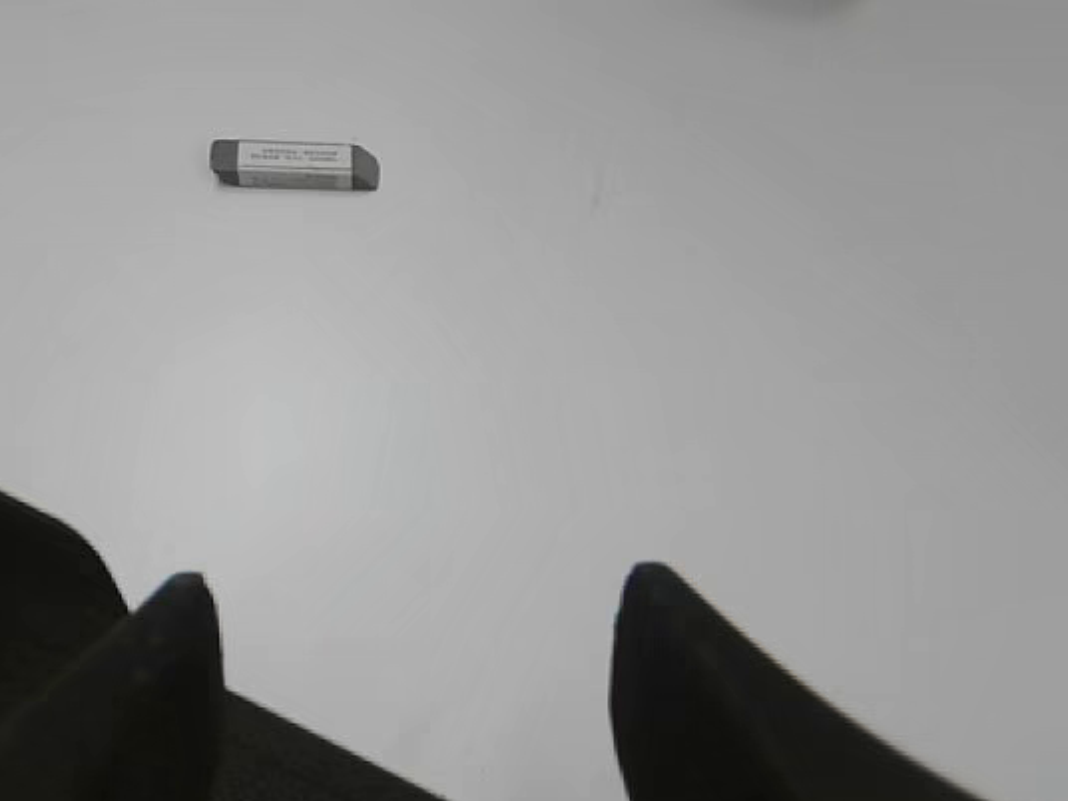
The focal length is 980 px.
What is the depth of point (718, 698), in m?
0.088
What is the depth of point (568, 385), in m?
0.358
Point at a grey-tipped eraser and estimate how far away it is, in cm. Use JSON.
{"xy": [264, 164], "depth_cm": 37.5}
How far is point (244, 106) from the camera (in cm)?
39.7
